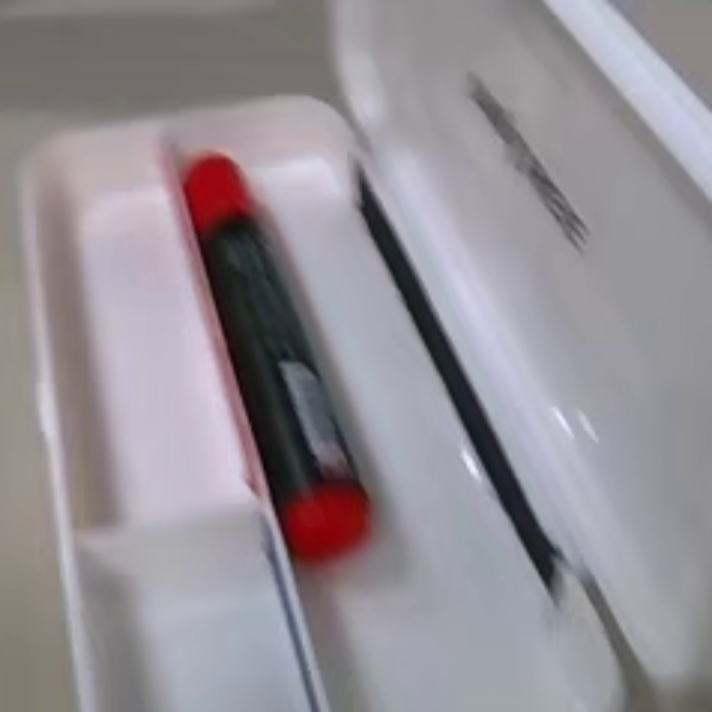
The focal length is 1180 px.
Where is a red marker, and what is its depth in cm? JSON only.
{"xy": [318, 492], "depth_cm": 21.1}
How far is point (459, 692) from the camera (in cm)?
19.8
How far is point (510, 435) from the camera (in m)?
0.228
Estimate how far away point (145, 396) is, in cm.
26.3
